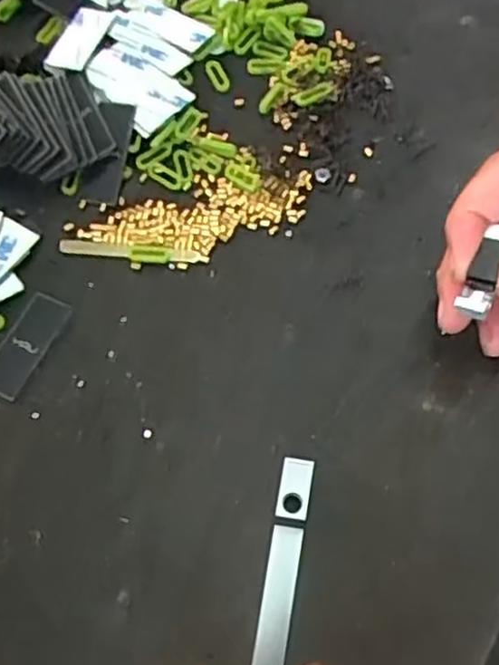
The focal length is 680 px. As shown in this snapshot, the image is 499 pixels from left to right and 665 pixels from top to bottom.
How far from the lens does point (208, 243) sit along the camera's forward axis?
33.0 cm

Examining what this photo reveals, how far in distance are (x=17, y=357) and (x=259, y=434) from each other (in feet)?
0.37

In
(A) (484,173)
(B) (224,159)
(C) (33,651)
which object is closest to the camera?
(C) (33,651)

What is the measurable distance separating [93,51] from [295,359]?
7.38 inches

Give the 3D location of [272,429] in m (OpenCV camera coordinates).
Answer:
(0.010, 0.042, 0.288)

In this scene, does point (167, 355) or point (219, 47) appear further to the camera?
point (219, 47)

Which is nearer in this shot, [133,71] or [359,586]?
[359,586]

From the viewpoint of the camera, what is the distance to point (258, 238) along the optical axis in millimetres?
332

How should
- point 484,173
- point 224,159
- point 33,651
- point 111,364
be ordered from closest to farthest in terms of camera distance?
point 33,651 < point 484,173 < point 111,364 < point 224,159

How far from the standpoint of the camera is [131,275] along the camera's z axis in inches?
12.77

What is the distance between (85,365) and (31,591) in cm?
9.8

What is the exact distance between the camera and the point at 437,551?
26.2 centimetres

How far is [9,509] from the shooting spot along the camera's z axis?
0.27 m

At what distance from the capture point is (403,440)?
28.4 cm

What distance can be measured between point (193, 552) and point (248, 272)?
131 mm

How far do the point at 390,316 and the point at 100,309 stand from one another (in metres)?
0.13

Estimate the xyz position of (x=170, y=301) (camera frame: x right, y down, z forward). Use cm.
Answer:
(-3.6, -1.3, 31.9)

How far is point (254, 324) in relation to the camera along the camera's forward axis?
312 millimetres

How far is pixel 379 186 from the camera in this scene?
1.126ft

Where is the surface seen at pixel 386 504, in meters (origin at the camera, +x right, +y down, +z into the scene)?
(0.056, 0.071, 0.272)

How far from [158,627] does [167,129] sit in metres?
0.23

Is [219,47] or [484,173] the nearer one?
[484,173]

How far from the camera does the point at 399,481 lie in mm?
277
